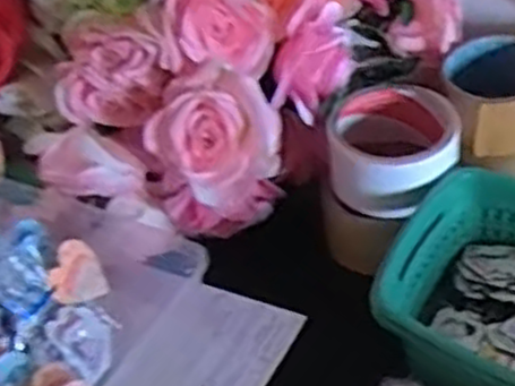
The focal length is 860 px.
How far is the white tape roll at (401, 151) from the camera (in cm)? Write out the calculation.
Edges: (327, 151), (460, 151)
True size ≈ 9.3 cm
Size in pixels = 460 - 327 = 133 px
Distance from the camera = focal length * true size / size in pixels = 860 * 9.3 / 133 = 60.1 cm
